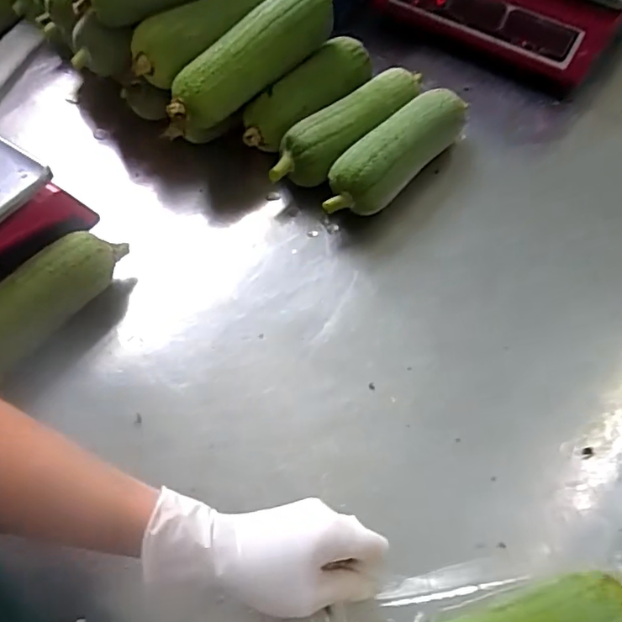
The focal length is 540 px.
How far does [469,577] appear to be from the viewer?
0.348 metres

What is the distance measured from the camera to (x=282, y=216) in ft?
1.928

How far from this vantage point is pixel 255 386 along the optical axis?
0.475 m

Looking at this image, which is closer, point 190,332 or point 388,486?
point 388,486

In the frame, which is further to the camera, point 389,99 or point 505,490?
point 389,99

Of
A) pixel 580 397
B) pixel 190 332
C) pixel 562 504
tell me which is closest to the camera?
pixel 562 504

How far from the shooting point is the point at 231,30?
57.2 centimetres

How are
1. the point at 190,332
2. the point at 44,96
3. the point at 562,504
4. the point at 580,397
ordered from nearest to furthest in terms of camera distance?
the point at 562,504, the point at 580,397, the point at 190,332, the point at 44,96

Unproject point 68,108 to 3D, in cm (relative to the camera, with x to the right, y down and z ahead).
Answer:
(-31.5, -26.2, 69.8)

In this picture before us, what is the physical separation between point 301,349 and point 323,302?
0.184 feet

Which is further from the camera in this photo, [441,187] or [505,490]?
[441,187]

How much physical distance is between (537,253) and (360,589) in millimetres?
376

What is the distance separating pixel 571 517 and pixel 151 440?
1.098 ft

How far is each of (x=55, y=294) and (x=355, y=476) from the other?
308 millimetres

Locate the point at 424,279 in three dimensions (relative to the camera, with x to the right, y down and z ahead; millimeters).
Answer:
(110, -30, 543)

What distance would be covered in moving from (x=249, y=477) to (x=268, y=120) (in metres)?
0.382

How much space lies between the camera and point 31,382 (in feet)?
1.478

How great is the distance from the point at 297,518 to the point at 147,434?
6.76 inches

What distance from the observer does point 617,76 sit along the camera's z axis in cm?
73.0

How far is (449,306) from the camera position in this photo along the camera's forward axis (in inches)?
20.65

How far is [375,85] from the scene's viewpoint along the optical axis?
610mm

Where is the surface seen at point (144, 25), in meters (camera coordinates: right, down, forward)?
(-0.175, -0.299, 0.574)

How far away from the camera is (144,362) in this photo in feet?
1.607
